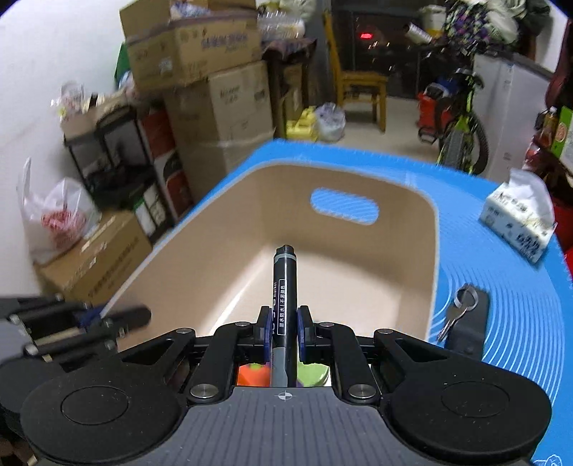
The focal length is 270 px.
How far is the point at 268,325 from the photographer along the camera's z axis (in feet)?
0.350

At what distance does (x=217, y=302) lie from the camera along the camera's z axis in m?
0.283

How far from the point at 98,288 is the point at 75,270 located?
10.6 cm

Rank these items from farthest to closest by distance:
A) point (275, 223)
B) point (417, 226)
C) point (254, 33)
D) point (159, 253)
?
point (254, 33)
point (275, 223)
point (417, 226)
point (159, 253)

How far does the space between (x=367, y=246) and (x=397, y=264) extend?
0.040m

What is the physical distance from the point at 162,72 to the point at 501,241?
3.135 feet

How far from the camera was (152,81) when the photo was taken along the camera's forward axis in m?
0.667

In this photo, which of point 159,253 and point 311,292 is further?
point 311,292

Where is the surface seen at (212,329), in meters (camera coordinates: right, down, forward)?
(-0.078, 0.082, 0.270)

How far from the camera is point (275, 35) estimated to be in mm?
911

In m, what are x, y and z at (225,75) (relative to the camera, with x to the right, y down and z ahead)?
(-0.205, -0.598, 0.747)

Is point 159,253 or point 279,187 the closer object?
point 159,253

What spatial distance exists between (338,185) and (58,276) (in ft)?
3.039

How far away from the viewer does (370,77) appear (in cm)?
146.8

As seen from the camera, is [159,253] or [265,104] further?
[265,104]

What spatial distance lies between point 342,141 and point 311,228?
1531 mm

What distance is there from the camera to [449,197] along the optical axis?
40.7 cm

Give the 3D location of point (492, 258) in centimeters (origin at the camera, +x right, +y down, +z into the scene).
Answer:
(29.8, 0.9, 30.2)

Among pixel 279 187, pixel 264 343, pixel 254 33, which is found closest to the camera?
pixel 264 343

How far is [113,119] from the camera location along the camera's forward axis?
680 millimetres

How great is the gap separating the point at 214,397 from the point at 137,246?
994 mm

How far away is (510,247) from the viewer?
0.310m

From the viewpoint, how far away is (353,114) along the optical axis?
201.7cm
